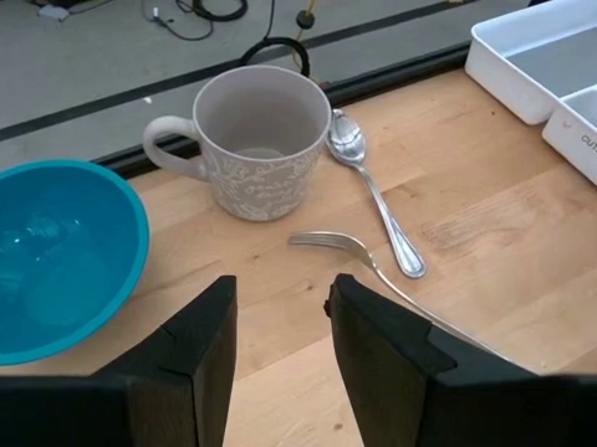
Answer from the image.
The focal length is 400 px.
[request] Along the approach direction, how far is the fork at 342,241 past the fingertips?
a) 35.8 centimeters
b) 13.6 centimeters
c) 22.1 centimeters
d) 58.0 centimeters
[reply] c) 22.1 centimeters
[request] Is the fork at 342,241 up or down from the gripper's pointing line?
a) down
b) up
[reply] a) down
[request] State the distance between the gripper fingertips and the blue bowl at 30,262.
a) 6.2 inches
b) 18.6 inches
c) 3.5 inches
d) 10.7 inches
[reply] d) 10.7 inches
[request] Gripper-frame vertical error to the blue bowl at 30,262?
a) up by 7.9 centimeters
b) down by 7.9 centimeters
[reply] b) down by 7.9 centimeters
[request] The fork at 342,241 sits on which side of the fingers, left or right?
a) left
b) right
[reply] b) right
